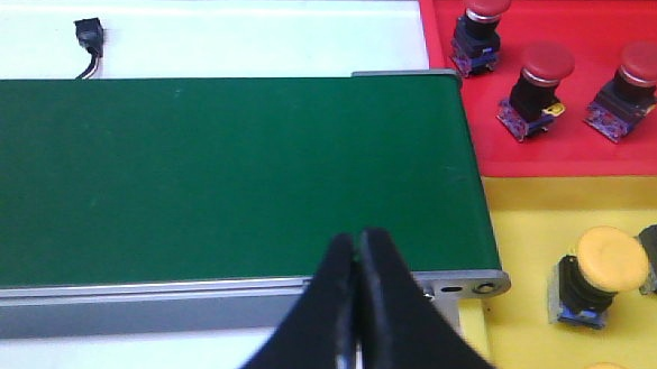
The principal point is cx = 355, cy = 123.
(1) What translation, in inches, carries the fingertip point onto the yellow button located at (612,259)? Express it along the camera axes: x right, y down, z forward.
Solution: 5.3, 1.6, 7.1
